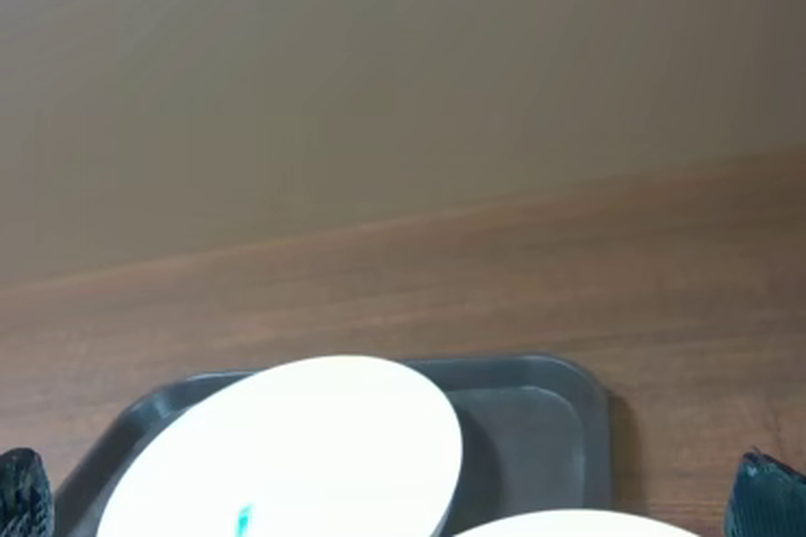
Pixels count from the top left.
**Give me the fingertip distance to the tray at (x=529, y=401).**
Approximately 29.7 centimetres

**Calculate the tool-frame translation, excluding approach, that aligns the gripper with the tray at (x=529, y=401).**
Right by 7.3 centimetres, down by 17.0 centimetres

